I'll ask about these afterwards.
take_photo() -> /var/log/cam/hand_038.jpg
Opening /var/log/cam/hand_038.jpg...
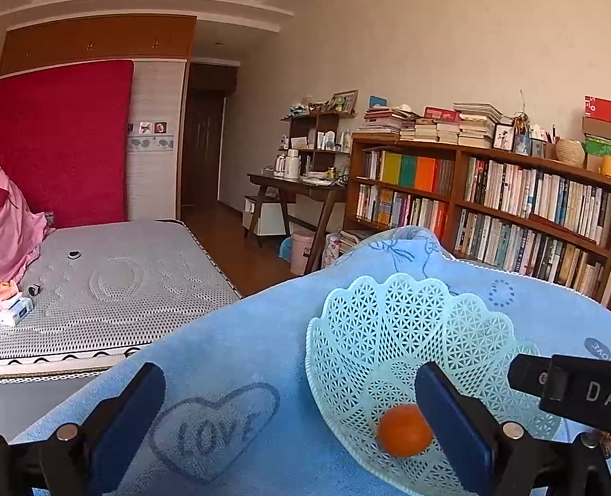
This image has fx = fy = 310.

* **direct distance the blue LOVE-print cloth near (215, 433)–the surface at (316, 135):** 256 cm
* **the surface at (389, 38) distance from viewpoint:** 187 cm
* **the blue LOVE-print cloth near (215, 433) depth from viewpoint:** 14 cm
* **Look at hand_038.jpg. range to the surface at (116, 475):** 6 cm
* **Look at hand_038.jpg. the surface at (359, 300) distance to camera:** 27 cm
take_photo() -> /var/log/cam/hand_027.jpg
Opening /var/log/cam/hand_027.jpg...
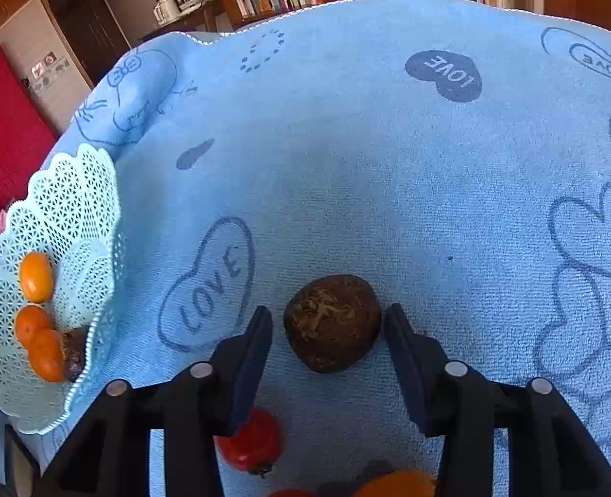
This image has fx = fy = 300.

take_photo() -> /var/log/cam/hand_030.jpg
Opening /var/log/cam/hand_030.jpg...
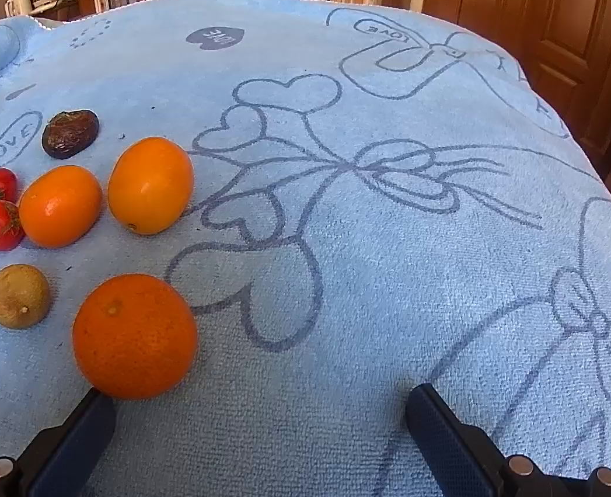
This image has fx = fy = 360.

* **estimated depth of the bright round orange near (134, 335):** 9 cm
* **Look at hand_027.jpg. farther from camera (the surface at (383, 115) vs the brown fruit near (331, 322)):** the surface at (383, 115)
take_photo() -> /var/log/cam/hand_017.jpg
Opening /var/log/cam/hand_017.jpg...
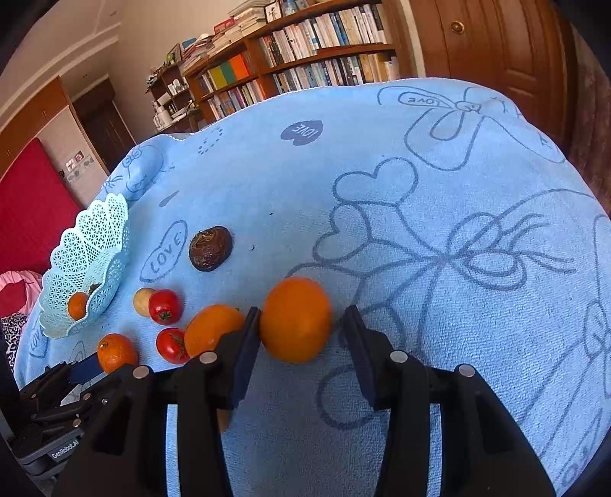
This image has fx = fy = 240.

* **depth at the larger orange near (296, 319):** 10 cm
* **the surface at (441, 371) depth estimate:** 7 cm
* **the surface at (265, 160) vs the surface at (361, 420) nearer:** the surface at (361, 420)
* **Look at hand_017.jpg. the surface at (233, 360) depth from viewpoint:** 8 cm
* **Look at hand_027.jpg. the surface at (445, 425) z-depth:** 6 cm
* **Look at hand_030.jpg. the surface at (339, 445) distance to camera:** 10 cm
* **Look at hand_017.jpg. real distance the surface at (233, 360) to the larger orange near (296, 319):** 3 cm
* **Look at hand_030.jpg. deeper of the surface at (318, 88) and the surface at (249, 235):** the surface at (318, 88)
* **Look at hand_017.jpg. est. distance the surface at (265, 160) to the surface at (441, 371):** 28 cm
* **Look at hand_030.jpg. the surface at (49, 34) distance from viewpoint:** 38 cm
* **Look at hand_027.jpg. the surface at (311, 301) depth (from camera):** 12 cm
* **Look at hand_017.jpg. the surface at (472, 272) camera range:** 12 cm
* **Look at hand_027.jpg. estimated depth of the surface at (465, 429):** 5 cm
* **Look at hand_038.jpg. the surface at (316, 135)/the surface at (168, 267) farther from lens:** the surface at (316, 135)
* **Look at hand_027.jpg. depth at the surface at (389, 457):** 9 cm
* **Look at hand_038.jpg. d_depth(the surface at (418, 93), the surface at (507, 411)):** 154 cm
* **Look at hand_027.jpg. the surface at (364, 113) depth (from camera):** 19 cm
